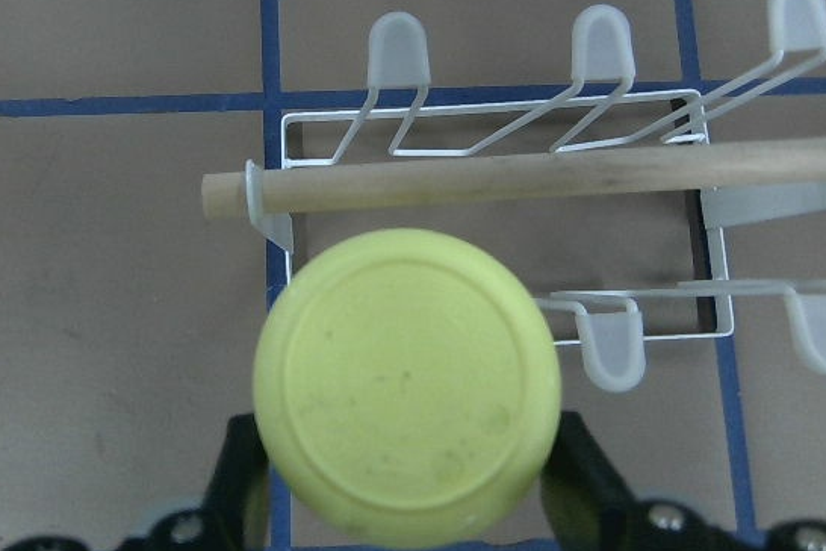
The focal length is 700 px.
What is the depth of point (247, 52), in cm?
39.6
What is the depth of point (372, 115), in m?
0.387
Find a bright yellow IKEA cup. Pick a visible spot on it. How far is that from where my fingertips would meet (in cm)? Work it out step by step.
Where the fingertips would meet: pixel (402, 448), depth ≈ 16.0 cm
Bright yellow IKEA cup: pixel (406, 370), depth ≈ 13.3 cm
Forward = object depth - fingertip depth = 13.3 - 16.0 = -2.7 cm
Right of the fingertips ≈ -0.1 cm
Down from the fingertips ≈ -2.5 cm
Distance = √(forward² + right² + down²) = √((-2.7)² + (-0.1)² + (-2.5)²) = 3.7 cm
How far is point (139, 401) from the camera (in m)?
0.368
